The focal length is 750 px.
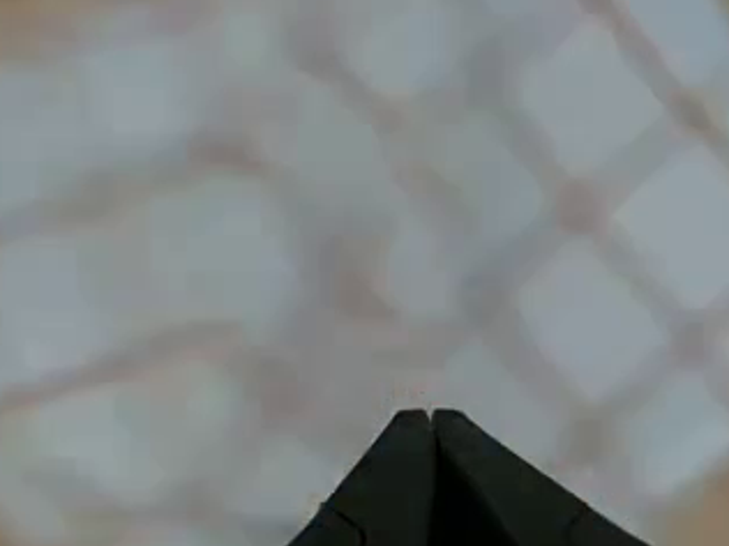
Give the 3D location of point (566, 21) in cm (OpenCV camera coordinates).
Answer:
(7.7, -9.6, 29.2)

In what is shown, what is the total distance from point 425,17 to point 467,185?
69 millimetres

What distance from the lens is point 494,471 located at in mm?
82

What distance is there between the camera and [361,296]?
27.9 centimetres

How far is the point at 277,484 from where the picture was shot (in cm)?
26.8

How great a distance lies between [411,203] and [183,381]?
0.353 feet

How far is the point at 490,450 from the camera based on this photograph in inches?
3.53

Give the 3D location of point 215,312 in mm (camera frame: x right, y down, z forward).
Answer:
(-56, 15, 280)

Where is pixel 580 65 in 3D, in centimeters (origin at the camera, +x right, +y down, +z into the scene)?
(8.2, -7.9, 28.9)

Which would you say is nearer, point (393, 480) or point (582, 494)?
point (393, 480)

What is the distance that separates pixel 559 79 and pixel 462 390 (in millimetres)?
124

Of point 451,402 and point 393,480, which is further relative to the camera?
point 451,402

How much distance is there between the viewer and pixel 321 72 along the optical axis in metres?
0.294

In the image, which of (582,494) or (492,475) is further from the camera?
(582,494)

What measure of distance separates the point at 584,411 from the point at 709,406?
45 millimetres

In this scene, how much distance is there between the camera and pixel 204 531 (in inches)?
10.51

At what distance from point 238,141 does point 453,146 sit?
82mm

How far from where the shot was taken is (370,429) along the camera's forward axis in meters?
0.270

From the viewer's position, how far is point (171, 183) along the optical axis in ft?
0.950

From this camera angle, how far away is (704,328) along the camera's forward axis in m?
0.270

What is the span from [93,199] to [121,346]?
5.8 cm
